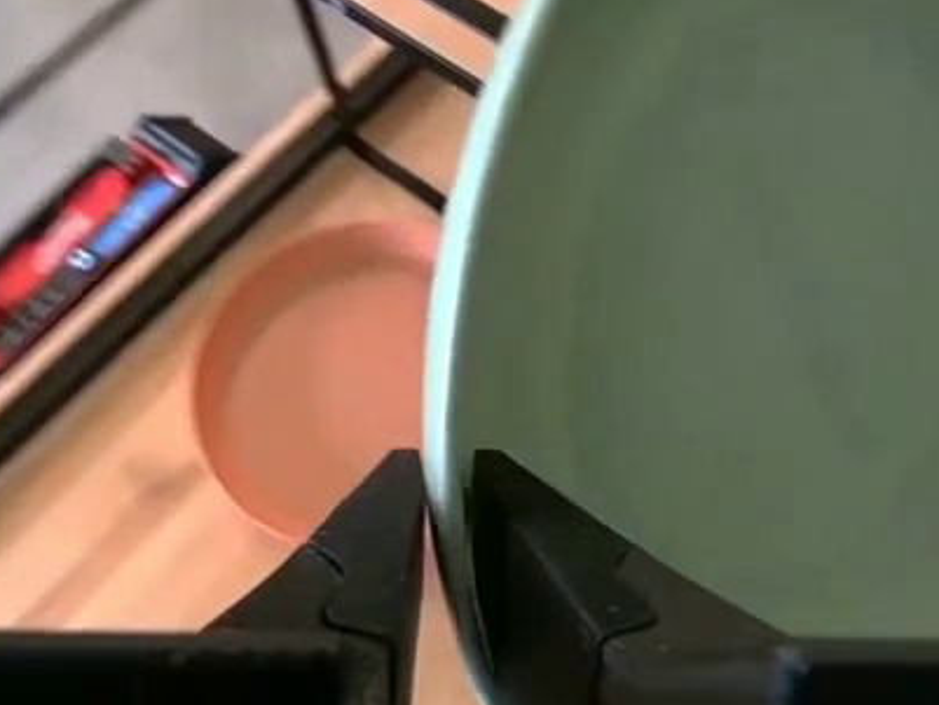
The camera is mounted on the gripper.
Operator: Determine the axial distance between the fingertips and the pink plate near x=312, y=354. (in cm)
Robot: ~30.7 cm
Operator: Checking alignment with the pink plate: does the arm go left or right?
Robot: left
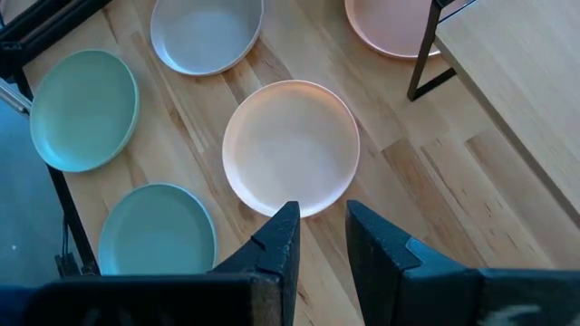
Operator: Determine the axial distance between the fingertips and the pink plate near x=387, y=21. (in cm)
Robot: ~35.5 cm
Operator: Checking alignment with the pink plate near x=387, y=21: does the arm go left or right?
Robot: right
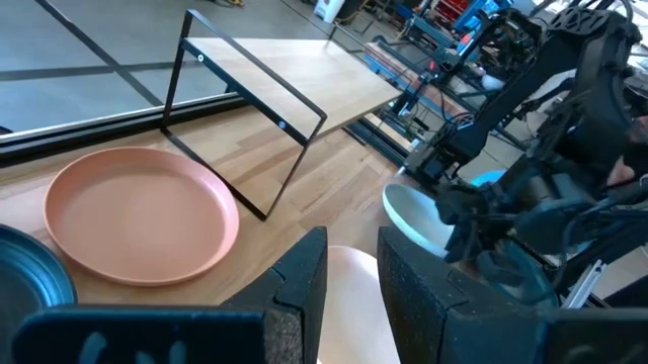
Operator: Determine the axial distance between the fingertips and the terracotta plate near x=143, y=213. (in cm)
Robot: ~23.2 cm
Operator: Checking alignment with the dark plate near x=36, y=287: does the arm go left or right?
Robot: left
